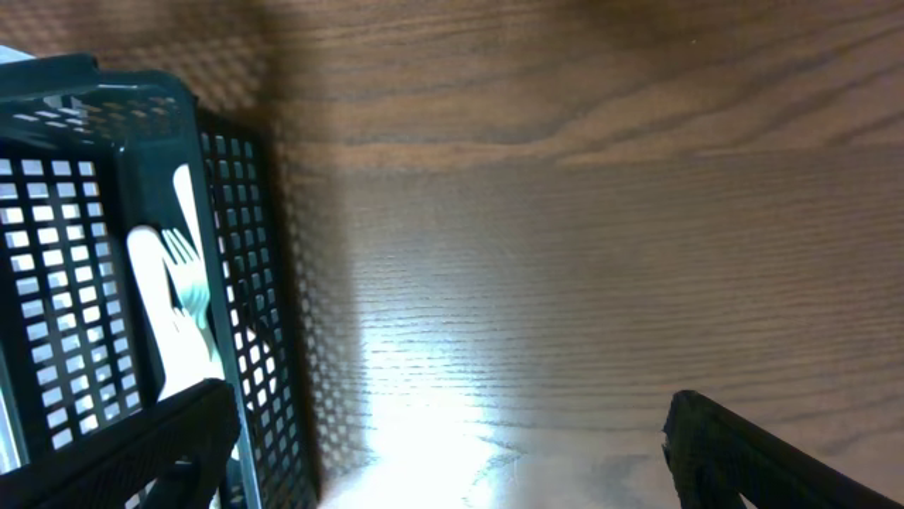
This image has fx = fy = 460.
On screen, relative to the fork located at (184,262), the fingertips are lower.
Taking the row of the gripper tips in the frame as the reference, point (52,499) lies below it.
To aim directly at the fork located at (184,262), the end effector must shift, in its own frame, down.
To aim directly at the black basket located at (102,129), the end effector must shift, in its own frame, up.
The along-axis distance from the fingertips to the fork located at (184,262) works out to 186 mm.
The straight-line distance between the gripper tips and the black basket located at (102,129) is 272 mm.
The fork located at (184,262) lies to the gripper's left.
